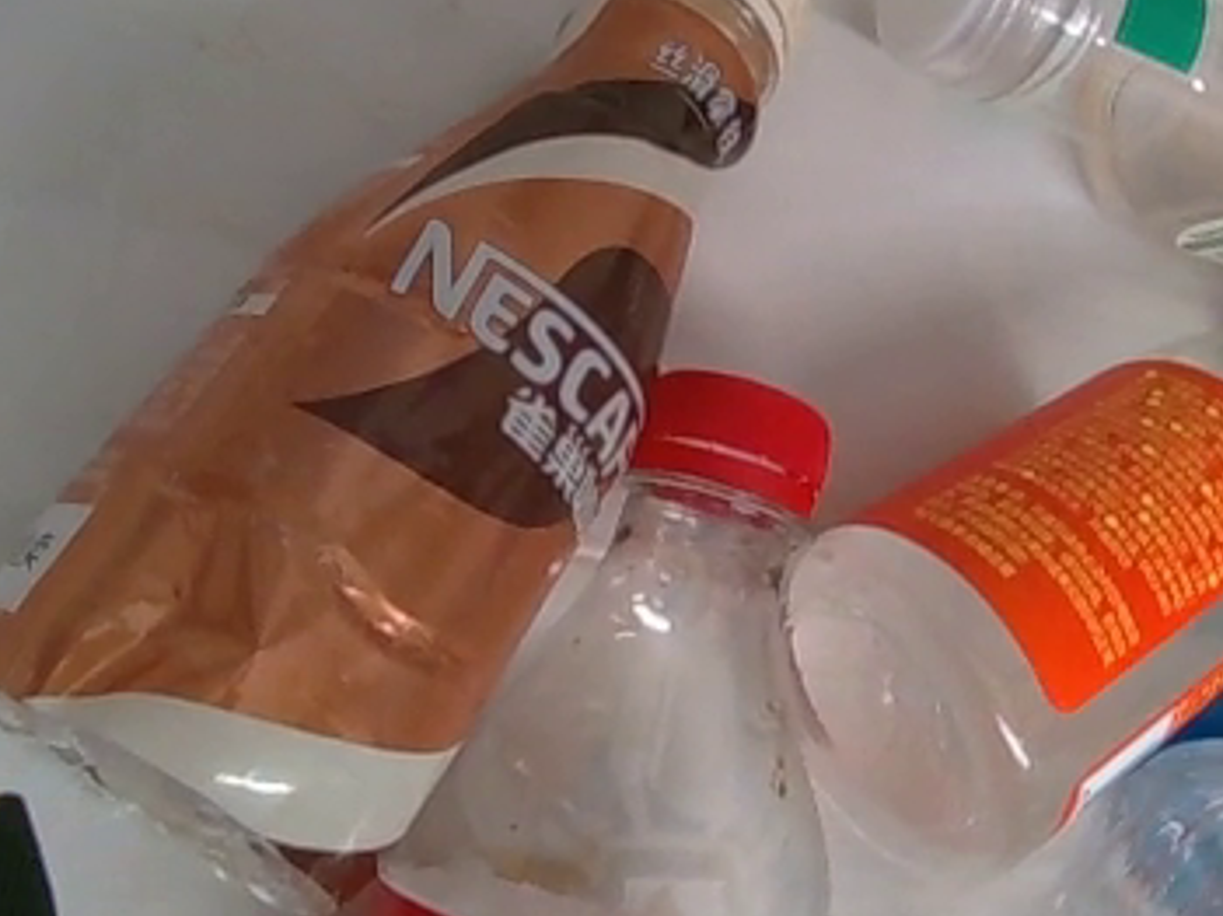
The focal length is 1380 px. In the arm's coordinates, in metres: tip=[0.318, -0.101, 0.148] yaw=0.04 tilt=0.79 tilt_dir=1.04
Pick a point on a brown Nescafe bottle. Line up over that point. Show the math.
Brown Nescafe bottle: at (403, 459)
Where the gripper would land: (424, 767)
Gap right in the image ≈ -0.004 m
Gap up in the image ≈ 0.035 m
Image right, in the arm's axes = (cos(yaw), sin(yaw)) = (cos(0.04), sin(0.04)) = (0.999, 0.040)
Image up, in the arm's axes = (-sin(yaw), cos(yaw)) = (-0.040, 0.999)
Move = gap right × image right + gap up × image up = -0.004 × (0.999, 0.040) + 0.035 × (-0.040, 0.999) = (-0.005, 0.035) m
Target = tip + move = (0.318, -0.101) + (-0.005, 0.035) = (0.313, -0.066) m
Distance to move = √((-0.005)² + 0.035²) = 0.035 m
Lined up already (within 0.02 m)? 0.035 ≥ 0.02, so no
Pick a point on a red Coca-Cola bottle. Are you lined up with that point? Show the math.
Red Coca-Cola bottle: at (599, 914)
Where the gripper would land: (424, 767)
Gap right in the image ≈ 0.024 m
Gap up in the image ≈ -0.019 m
Image right, in the arm's axes = (cos(yaw), sin(yaw)) = (cos(0.04), sin(0.04)) = (0.999, 0.040)
Image up, in the arm's axes = (-sin(yaw), cos(yaw)) = (-0.040, 0.999)
Move = gap right × image right + gap up × image up = 0.024 × (0.999, 0.040) + (-0.019) × (-0.040, 0.999) = (0.025, -0.018) m
Target = tip + move = (0.318, -0.101) + (0.025, -0.018) = (0.343, -0.119) m
Distance to move = √(0.025² + (-0.018)²) = 0.031 m
Lined up (within 0.02 m)? 0.031 ≥ 0.02, so no
